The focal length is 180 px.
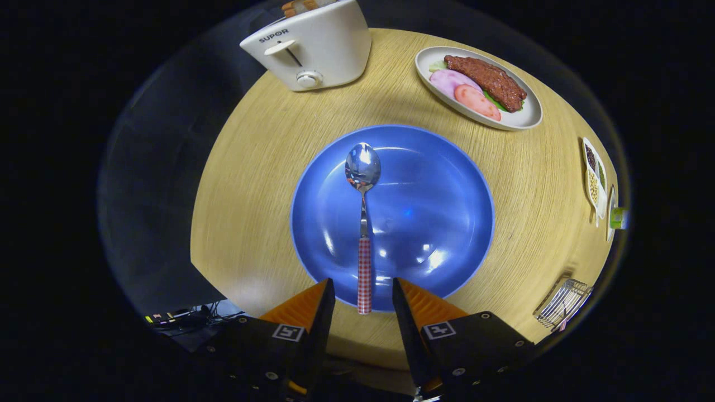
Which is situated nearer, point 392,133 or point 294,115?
point 392,133

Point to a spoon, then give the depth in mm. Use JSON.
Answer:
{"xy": [363, 223], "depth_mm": 179}

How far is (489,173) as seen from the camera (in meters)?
0.17

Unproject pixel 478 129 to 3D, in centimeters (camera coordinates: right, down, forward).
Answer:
(14.5, -11.2, 17.3)

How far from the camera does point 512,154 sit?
0.16m

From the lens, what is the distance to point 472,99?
0.16 meters

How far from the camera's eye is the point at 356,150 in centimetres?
17.8

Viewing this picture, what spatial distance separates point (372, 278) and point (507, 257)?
0.542 ft

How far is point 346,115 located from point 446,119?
0.12 metres

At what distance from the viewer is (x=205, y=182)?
260 millimetres

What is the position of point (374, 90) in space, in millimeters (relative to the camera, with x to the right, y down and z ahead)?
(17, -181, 197)

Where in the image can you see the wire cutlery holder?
(563, 304)

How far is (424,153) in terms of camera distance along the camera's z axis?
6.78 inches

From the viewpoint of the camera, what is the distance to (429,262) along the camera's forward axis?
0.564 feet

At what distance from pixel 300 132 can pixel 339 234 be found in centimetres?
15.9

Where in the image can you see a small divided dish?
[594, 176]

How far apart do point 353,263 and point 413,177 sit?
0.12 m

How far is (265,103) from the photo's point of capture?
230mm

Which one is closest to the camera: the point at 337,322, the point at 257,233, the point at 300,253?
the point at 300,253

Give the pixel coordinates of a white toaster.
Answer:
[313,47]

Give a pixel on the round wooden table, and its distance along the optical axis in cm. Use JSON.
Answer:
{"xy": [262, 167], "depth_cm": 22.3}

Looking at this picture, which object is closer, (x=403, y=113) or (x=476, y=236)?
(x=476, y=236)

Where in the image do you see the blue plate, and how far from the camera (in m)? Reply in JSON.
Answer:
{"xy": [436, 195], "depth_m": 0.172}
